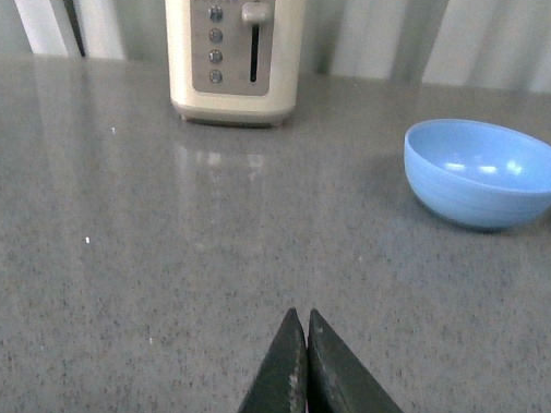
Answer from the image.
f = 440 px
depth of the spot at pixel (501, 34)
I'd say 710 mm.

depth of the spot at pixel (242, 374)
I'd say 230 mm.

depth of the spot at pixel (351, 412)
I'd say 67 mm.

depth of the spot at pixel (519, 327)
I'd say 279 mm.

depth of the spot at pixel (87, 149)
I'd say 450 mm.

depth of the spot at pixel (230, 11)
I'd say 436 mm.

